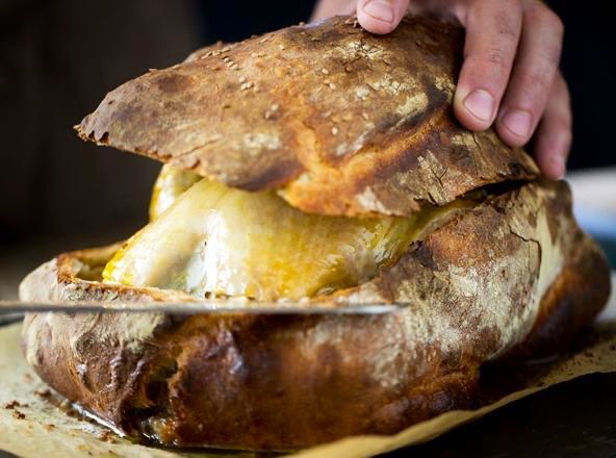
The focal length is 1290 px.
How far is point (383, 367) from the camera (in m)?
0.524
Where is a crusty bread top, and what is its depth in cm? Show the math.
Position in the image: (317, 120)
Edge pixels: (86, 117), (536, 167)
Apparent size = √((536 − 86)² + (167 − 117)²) = 453 px
Physical size ≈ 19.3 cm
Distance from the camera = focal length × physical size ÷ apparent size = 1290 × 19.3 ÷ 453 = 55.0 cm
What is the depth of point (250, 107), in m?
0.538
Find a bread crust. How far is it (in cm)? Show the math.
Position in the image: (328, 354)
Edge pixels: (53, 387), (607, 283)
Apparent size = √((607 − 53)² + (387 − 283)²) = 564 px
Physical size ≈ 23.7 cm
Distance from the camera = focal length × physical size ÷ apparent size = 1290 × 23.7 ÷ 564 = 54.2 cm
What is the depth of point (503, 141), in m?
0.625
